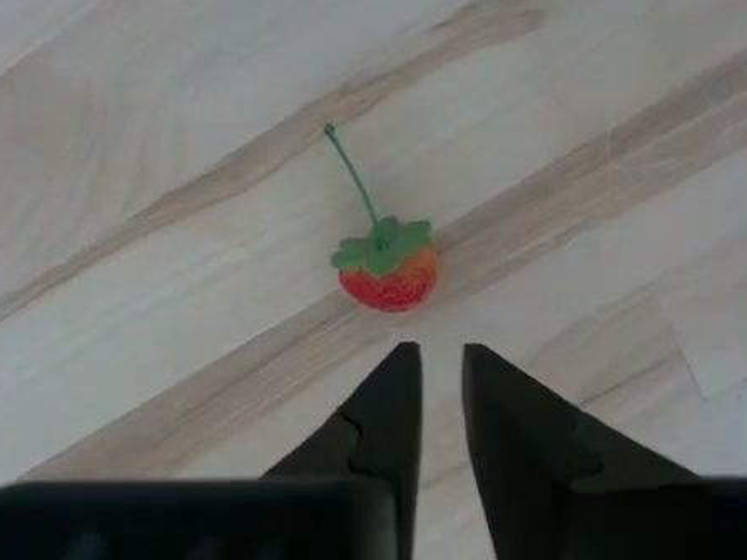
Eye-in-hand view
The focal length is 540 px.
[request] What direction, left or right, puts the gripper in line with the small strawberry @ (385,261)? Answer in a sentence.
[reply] The small strawberry @ (385,261) lies to the gripper's left.
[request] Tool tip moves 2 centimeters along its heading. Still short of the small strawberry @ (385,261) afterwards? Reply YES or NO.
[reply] YES.
